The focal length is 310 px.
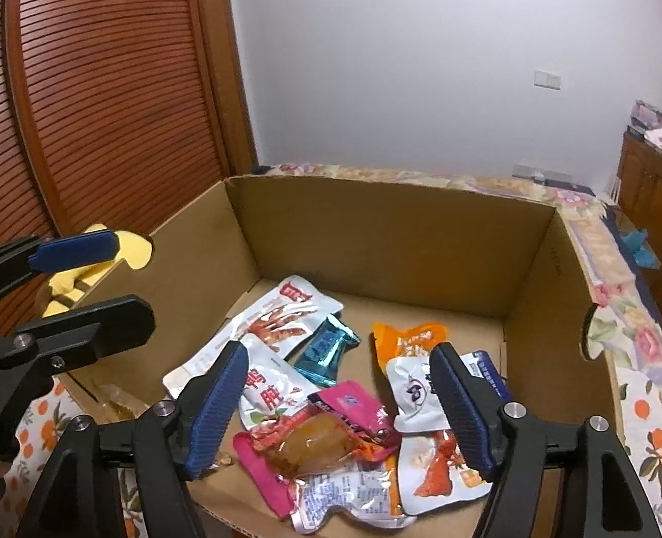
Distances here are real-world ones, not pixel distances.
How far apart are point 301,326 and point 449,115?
178.7cm

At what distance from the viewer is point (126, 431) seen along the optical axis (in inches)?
2.52

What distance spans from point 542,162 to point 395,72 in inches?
41.39

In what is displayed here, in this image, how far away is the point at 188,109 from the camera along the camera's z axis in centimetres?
91.5

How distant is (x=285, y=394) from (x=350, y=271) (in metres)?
0.132

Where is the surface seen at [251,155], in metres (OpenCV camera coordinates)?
(-0.571, -0.809, 2.098)

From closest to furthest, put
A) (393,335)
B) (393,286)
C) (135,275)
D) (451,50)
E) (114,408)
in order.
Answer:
1. (114,408)
2. (135,275)
3. (393,335)
4. (393,286)
5. (451,50)

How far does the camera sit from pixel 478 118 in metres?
1.543

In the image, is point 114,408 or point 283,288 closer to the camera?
point 114,408

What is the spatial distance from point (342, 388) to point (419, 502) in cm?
11.1

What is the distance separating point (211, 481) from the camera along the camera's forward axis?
17.9 centimetres

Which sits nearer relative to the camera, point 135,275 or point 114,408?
point 114,408

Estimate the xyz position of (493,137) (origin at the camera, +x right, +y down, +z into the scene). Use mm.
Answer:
(969, -787, 1580)

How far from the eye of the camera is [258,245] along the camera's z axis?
33.1 cm

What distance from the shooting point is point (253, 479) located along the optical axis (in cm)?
18.1

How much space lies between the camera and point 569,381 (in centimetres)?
11.9

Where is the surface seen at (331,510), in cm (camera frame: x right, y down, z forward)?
(-0.1, 15.2, 15.5)

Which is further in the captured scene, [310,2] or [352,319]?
[310,2]

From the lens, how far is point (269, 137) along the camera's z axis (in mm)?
2110

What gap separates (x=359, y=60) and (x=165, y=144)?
4.264 ft

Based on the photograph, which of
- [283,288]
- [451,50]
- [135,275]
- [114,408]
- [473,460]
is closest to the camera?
[473,460]

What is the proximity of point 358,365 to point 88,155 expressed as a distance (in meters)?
0.851

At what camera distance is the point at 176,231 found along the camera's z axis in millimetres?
246
